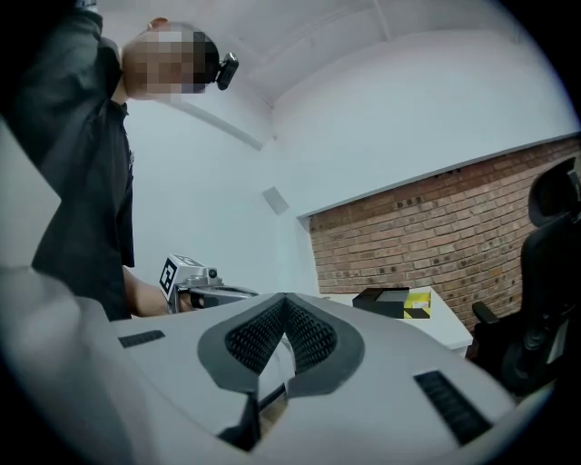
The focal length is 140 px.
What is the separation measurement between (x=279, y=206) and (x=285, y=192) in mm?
126

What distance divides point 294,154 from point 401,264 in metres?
1.234

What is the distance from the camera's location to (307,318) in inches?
3.21

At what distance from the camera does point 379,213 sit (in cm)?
87.2

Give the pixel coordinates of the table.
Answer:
(450, 334)

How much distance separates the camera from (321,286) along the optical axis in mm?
1086

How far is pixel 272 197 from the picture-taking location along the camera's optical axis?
1.089 meters

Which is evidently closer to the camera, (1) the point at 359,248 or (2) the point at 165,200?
(2) the point at 165,200

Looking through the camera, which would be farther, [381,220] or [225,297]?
[381,220]

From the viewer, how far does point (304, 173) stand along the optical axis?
43.29 inches

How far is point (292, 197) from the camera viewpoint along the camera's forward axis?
1.154 metres

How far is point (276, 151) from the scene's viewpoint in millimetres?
1256

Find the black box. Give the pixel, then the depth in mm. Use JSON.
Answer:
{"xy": [380, 301], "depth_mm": 521}

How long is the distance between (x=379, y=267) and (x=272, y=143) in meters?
1.462

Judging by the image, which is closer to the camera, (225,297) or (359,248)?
(225,297)

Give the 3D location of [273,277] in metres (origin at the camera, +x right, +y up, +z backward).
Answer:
(-0.115, -0.367, -0.985)

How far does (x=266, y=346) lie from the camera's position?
0.263 ft

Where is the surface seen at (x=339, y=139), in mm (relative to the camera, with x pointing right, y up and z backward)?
(392, 698, -931)

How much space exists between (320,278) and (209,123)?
1.544 m
